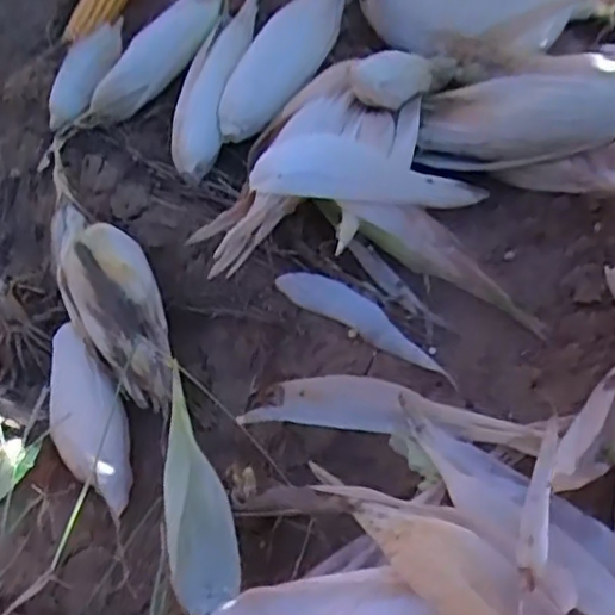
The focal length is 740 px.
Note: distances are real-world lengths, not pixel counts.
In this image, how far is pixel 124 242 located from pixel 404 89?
0.283m

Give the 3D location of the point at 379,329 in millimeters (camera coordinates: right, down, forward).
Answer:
(60, 19, 619)

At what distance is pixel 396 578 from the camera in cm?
51.0

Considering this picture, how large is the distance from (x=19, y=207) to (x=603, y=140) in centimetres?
56.6

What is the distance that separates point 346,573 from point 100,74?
55.5cm

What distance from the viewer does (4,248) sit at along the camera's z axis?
74.4 cm

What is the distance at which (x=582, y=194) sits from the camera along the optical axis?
670 millimetres

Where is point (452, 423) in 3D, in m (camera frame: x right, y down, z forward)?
(0.113, 0.090, 0.574)

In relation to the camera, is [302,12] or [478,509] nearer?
[478,509]

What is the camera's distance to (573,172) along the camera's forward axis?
2.151ft

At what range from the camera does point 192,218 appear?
0.677 m

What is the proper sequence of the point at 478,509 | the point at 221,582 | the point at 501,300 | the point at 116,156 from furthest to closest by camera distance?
1. the point at 116,156
2. the point at 501,300
3. the point at 221,582
4. the point at 478,509

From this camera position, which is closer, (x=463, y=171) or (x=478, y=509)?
(x=478, y=509)

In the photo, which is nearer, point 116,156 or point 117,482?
point 117,482

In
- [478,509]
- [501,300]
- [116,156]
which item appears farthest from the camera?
[116,156]

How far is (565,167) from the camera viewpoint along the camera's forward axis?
2.147 feet

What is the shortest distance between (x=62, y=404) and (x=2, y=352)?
0.092 metres

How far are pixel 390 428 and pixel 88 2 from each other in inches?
22.22

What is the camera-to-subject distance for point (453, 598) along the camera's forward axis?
46.9 cm

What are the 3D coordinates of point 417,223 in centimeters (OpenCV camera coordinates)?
(9.3, -7.1, 62.4)

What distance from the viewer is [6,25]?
0.842 metres

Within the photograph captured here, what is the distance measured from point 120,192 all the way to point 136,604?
371 mm

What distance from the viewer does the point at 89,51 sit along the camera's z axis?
78.4 cm
